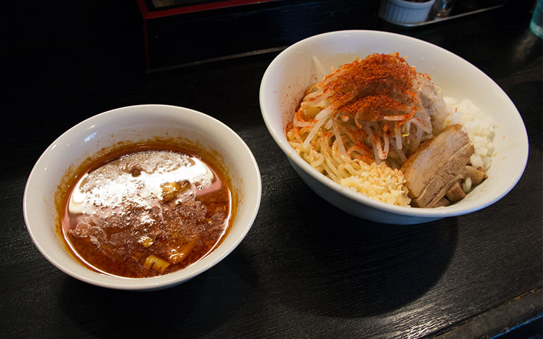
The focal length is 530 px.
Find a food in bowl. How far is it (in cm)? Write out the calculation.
Pixel: (389, 133)
Endpoints: (302, 101), (487, 168)
Apparent size = √((487 - 302)² + (168 - 101)²) = 197 px
True size ≈ 15.3 cm
Distance = focal length × true size / apparent size = 530 × 15.3 / 197 = 41.2 cm
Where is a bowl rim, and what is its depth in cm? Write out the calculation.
Pixel: (348, 190)
Endpoints: (260, 83), (511, 188)
Apparent size = √((511 - 260)² + (188 - 83)²) = 272 px
True size ≈ 18.1 cm
Distance = focal length × true size / apparent size = 530 × 18.1 / 272 = 35.3 cm
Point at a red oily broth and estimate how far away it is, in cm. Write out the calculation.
Pixel: (146, 209)
Endpoints: (59, 226), (231, 193)
Apparent size = √((231 - 59)² + (226 - 193)²) = 175 px
True size ≈ 11.8 cm
Distance = focal length × true size / apparent size = 530 × 11.8 / 175 = 35.7 cm
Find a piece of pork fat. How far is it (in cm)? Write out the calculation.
Pixel: (437, 166)
Endpoints: (411, 204), (464, 128)
Apparent size = √((464 - 411)² + (204 - 128)²) = 93 px
True size ≈ 7.0 cm
Distance = focal length × true size / apparent size = 530 × 7.0 / 93 = 39.9 cm
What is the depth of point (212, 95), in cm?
50.2
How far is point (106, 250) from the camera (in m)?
0.334
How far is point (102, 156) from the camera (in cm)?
37.5
